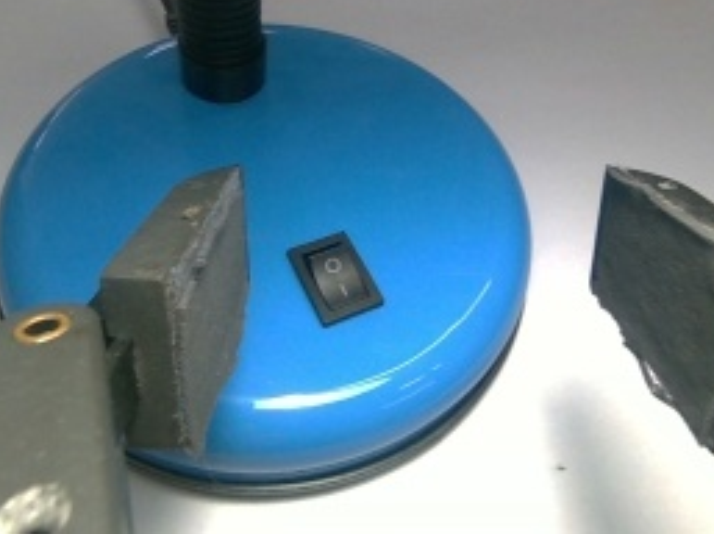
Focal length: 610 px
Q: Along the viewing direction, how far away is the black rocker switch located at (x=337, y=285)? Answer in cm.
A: 13.5 cm.
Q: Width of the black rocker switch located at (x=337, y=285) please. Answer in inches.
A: 0.6 in.
